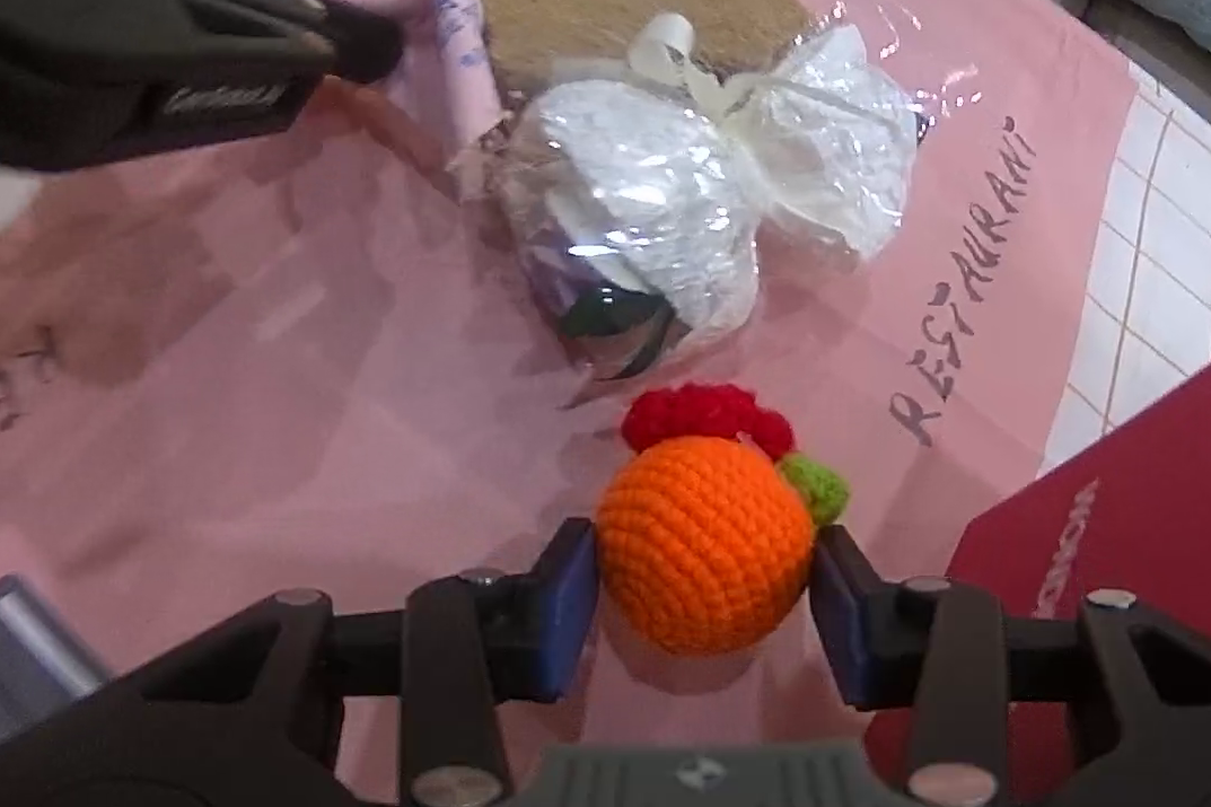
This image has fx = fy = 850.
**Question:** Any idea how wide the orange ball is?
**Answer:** About 1.3 inches.

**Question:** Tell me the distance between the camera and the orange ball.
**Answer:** About 4.8 inches.

